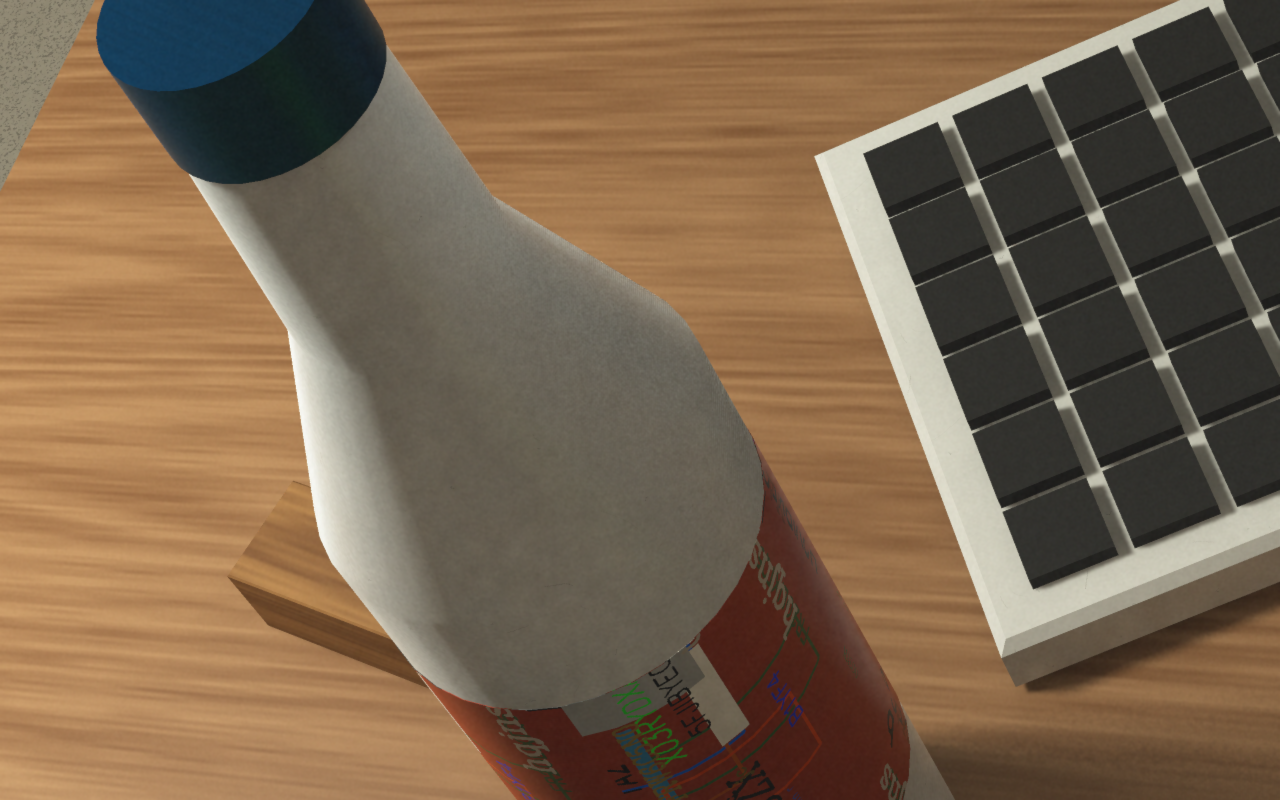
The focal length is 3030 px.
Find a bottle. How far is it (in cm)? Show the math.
Pixel: (514, 439)
Edges: (316, 519), (679, 316)
Span in the image = sqrt((679 - 316)**2 + (519 - 316)**2) = 416 px
Actual span ~ 5.7 cm
Distance = focal length * actual span / span in the image = 3030 * 5.7 / 416 = 41.5 cm
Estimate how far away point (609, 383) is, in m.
0.400
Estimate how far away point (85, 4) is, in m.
1.812
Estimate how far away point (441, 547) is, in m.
0.401
